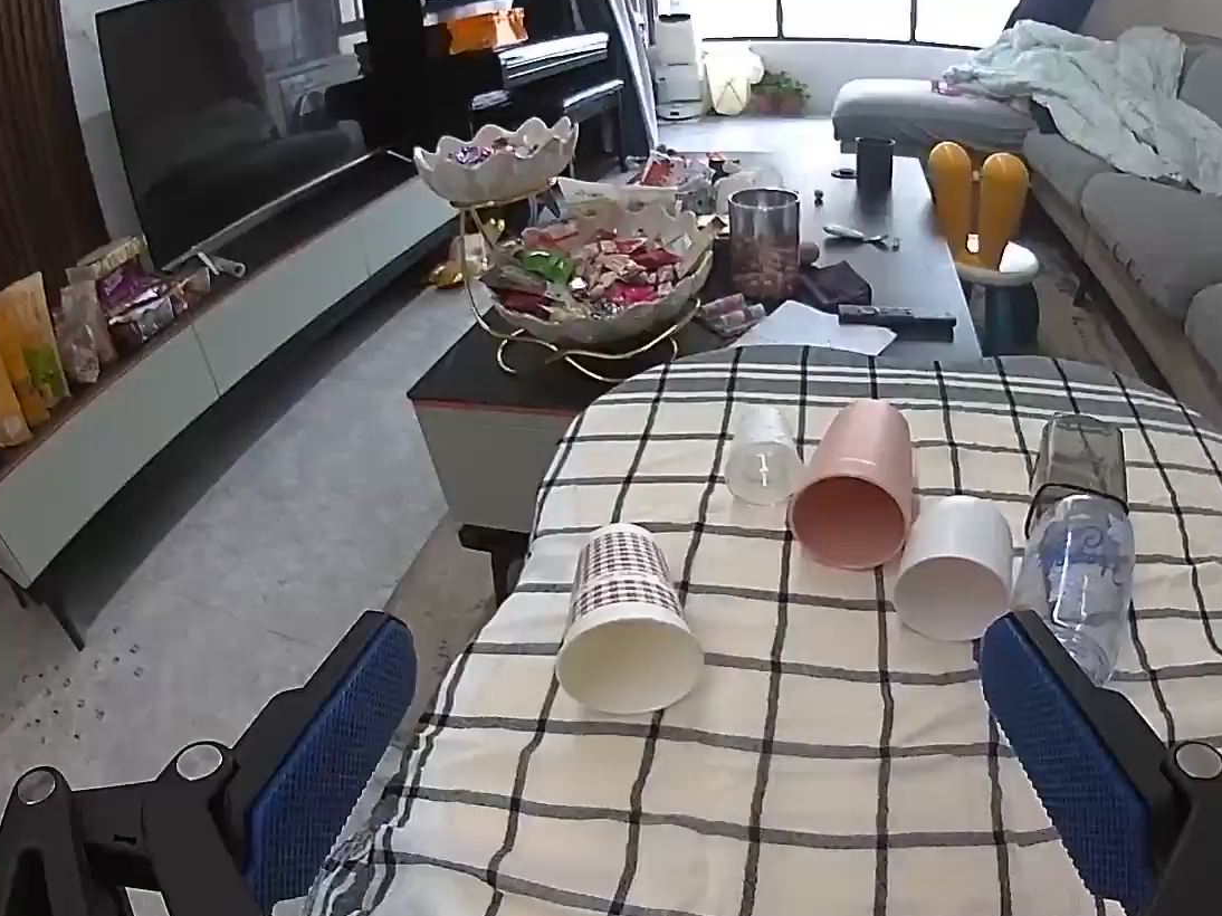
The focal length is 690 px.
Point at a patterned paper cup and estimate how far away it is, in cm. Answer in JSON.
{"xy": [626, 631], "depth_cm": 31.4}
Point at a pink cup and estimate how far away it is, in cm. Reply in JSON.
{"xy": [858, 486], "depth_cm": 40.4}
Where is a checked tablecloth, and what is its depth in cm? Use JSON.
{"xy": [819, 782], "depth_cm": 30.1}
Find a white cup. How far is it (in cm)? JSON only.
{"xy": [958, 566], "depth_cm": 33.6}
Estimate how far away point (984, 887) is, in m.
0.241
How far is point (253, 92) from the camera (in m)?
1.508
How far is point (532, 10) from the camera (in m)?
2.930
